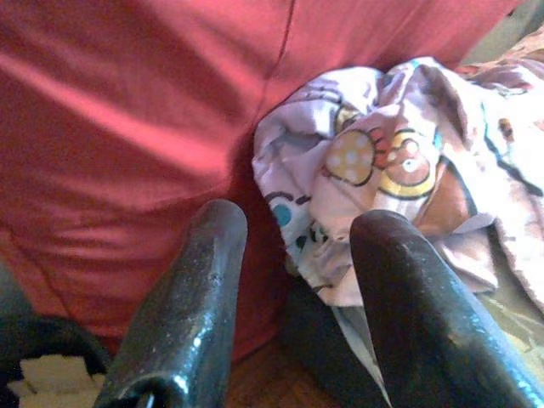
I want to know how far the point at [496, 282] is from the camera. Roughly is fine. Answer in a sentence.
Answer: It's 34 centimetres away.
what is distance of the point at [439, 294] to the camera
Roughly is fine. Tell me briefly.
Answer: 6 centimetres or so.
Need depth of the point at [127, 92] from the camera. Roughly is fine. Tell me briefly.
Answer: Close to 24 centimetres.
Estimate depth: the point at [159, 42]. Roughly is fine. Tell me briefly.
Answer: Maybe 23 centimetres.
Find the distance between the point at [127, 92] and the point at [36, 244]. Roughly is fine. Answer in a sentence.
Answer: That's roughly 18 centimetres.
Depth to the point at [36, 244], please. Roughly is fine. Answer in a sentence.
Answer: It's about 32 centimetres away.
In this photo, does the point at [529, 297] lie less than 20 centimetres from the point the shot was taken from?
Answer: no
